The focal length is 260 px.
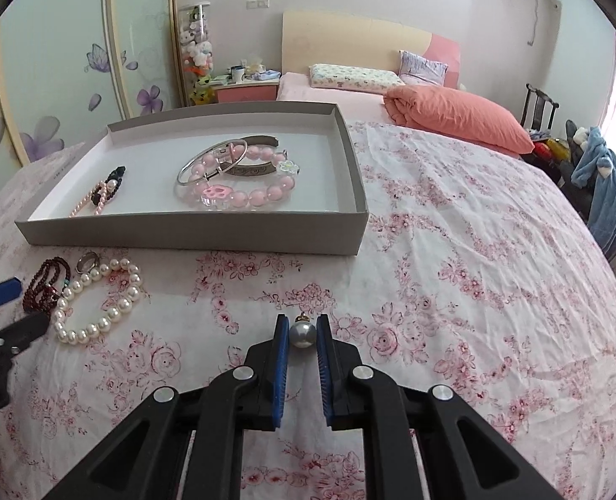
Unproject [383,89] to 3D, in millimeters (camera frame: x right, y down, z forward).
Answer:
(499, -1058, 1426)

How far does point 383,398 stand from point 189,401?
0.057 meters

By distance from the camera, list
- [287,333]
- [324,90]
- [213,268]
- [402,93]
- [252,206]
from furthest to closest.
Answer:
[324,90] → [402,93] → [252,206] → [213,268] → [287,333]

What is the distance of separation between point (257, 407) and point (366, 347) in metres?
0.075

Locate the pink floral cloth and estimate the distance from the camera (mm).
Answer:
(450, 280), 152 mm

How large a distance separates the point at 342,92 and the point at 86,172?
5.040 feet

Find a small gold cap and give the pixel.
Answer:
(302, 318)

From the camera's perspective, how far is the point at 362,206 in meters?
0.145

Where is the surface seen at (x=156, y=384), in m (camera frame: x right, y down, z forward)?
(-0.075, 0.066, 0.100)

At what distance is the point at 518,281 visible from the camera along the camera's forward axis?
0.153 meters

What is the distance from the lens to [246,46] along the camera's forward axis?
155.6 cm

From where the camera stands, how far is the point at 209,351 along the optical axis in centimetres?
11.6

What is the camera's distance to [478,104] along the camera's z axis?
0.874 m

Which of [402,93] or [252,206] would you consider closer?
[252,206]

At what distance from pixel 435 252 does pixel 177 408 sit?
173 mm

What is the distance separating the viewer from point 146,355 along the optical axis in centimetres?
11.0

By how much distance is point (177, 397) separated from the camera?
58mm

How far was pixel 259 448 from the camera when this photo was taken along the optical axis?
0.087 meters

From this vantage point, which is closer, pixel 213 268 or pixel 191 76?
pixel 213 268
